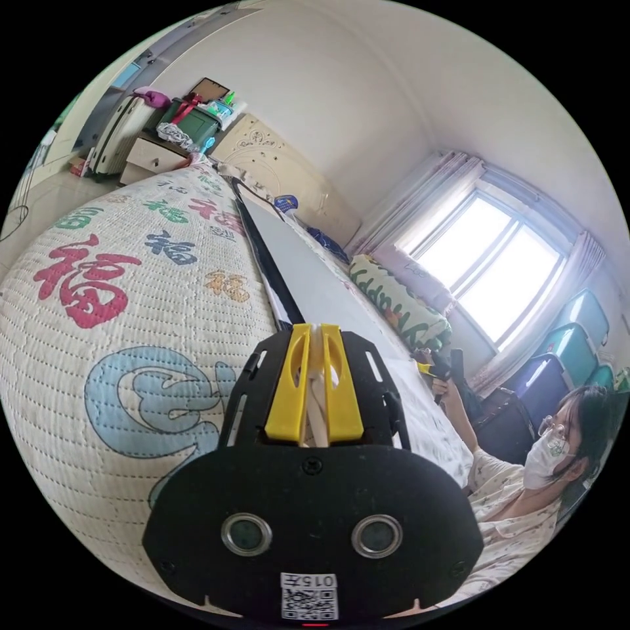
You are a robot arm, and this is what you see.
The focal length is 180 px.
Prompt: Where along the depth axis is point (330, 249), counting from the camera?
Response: 256 centimeters

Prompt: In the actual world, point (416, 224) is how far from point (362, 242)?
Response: 94 centimeters

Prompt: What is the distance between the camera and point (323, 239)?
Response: 245 centimeters

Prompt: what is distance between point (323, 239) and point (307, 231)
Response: 28 centimeters

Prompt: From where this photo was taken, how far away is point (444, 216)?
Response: 227 centimeters

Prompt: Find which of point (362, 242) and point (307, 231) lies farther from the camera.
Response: point (362, 242)

